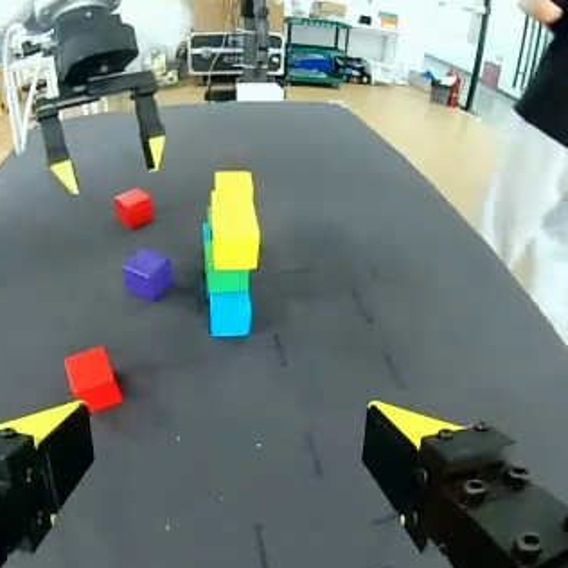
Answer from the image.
Q: Which direction, as seen by the camera, would carry the red cube at <88, 369> away from the blue cube at <232, 310> rather than toward it: right or left?
A: left
Q: In this photo, which edge of the blue cube at <232, 310> faces toward the red cube at <88, 369>: left or right?
A: left
